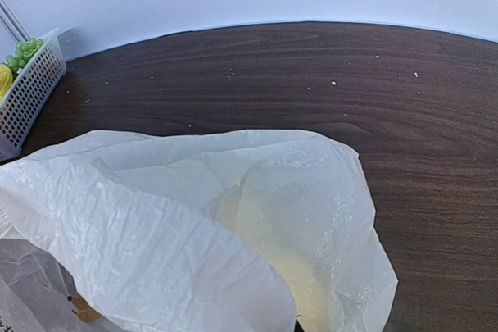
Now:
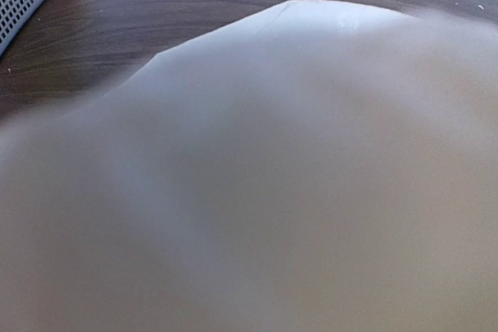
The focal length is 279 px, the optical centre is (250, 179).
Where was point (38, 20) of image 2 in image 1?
[49, 111]
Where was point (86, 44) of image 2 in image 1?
hidden
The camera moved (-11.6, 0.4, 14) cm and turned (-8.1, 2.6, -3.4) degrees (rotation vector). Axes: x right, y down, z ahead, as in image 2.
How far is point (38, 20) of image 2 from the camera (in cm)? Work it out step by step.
Same point in image 1: (49, 111)
Lens distortion: too large to triangulate
Estimated depth ~ 27.7 cm
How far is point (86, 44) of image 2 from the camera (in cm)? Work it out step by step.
Same point in image 1: hidden, so can't triangulate
Estimated depth ~ 20.3 cm
